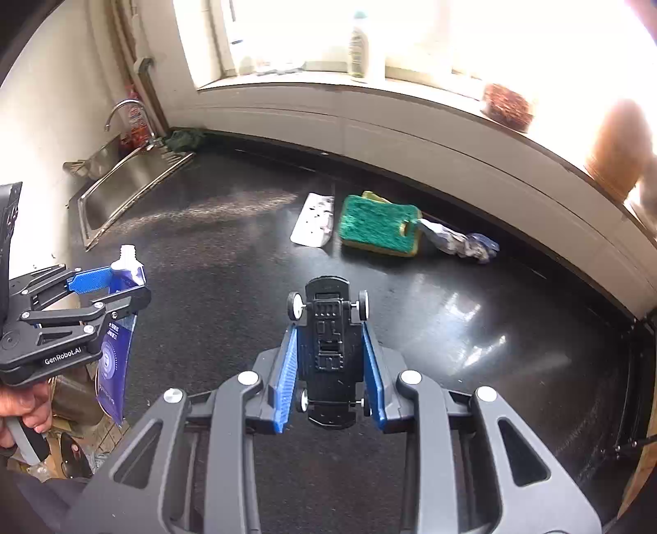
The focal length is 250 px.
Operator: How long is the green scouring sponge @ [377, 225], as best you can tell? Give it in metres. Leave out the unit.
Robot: 0.101
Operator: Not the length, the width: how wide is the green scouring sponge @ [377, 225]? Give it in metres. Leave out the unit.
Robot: 0.066
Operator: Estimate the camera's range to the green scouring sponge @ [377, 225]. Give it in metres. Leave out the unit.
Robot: 0.307
